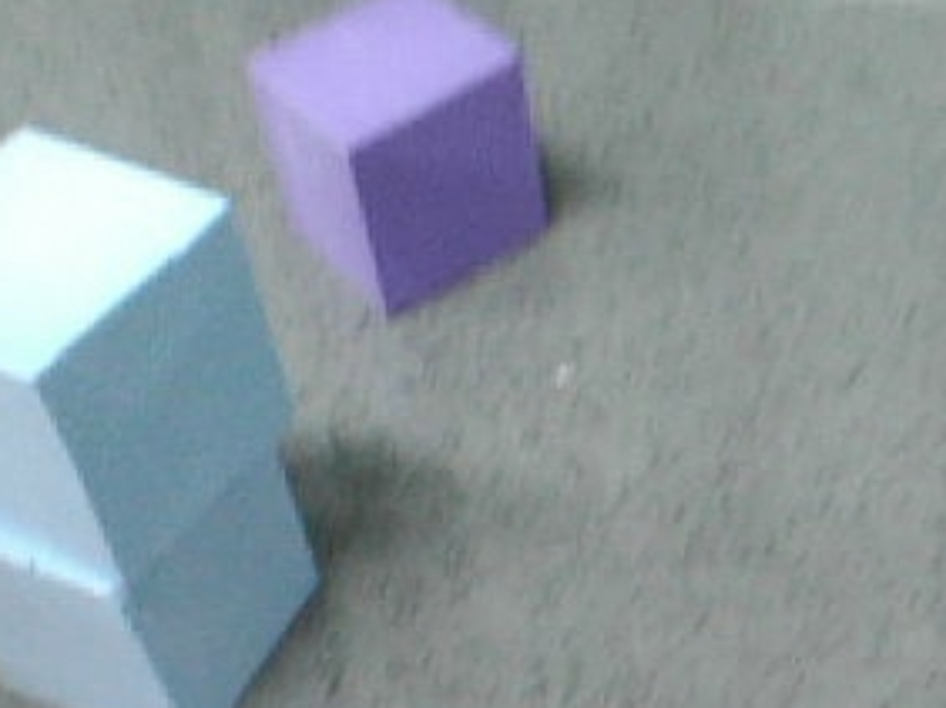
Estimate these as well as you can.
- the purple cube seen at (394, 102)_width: 7.9cm.
